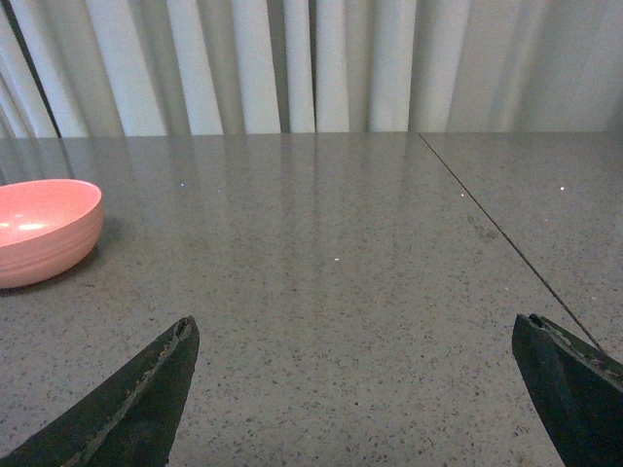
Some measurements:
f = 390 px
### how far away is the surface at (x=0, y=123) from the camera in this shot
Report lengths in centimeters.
Somewhere near 69.1cm.

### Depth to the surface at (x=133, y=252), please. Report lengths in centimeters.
About 36.2cm from the camera.

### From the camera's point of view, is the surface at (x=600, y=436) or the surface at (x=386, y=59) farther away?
Farther: the surface at (x=386, y=59)

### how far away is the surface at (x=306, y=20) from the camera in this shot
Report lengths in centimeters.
Close to 58.8cm.

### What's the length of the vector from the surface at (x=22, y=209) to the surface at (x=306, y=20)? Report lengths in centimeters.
It comes to 46.3cm.

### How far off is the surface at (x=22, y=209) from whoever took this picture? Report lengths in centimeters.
The camera is 36.4cm from the surface at (x=22, y=209).

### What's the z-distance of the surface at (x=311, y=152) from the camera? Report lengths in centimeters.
I'd say 61.1cm.

